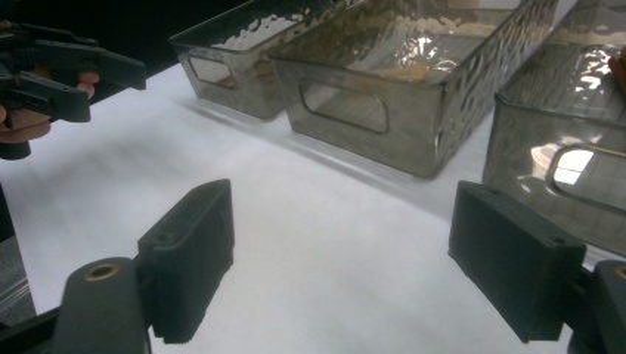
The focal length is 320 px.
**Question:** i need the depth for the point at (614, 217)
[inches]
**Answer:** 6.1 in

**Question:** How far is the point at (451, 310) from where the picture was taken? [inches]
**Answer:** 6.5 in

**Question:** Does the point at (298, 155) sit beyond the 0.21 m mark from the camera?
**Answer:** Yep

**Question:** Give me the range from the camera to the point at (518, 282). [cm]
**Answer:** 7.1 cm

